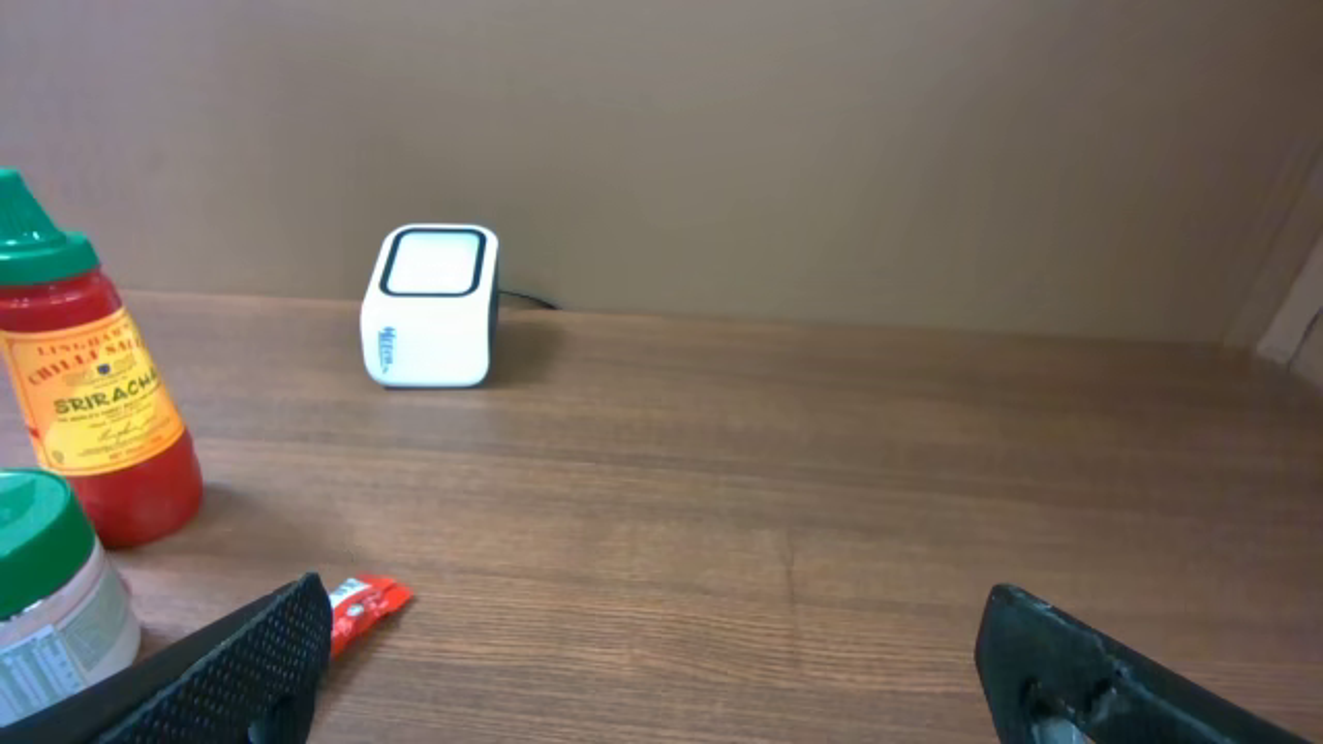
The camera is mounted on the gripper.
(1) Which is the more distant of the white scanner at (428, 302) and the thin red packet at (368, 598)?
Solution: The white scanner
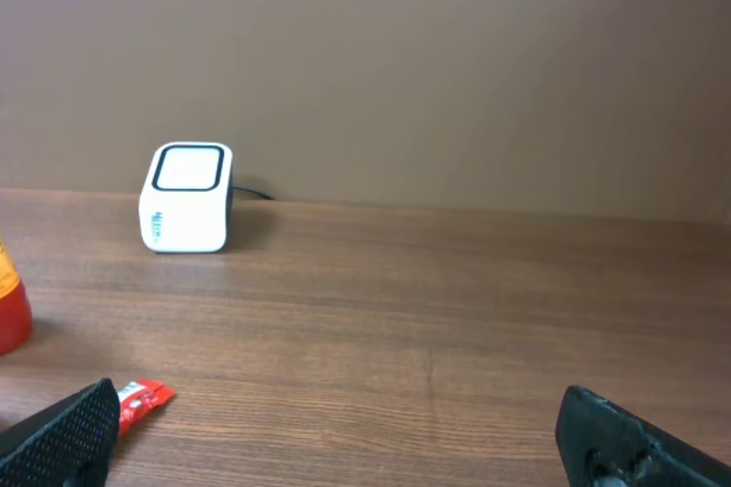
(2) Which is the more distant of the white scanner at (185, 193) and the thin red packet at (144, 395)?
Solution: The white scanner
